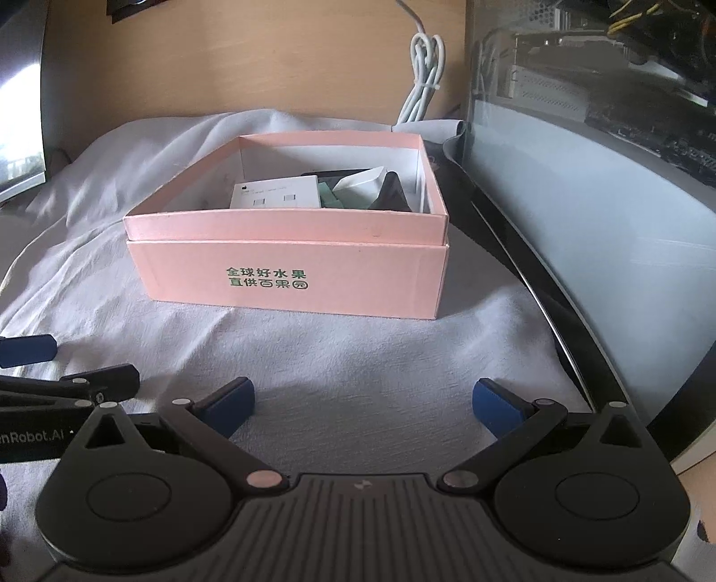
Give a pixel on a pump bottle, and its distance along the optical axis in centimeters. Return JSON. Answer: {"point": null, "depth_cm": null}
